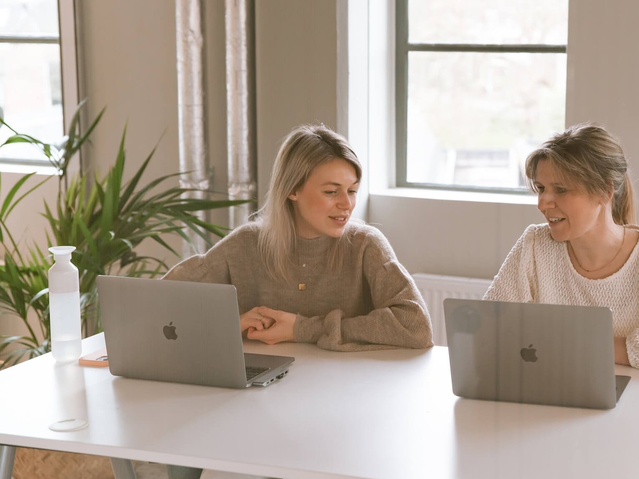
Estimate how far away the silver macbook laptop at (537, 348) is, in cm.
117.3
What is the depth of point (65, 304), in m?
1.478
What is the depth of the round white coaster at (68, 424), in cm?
116.3
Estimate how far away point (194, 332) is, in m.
1.324
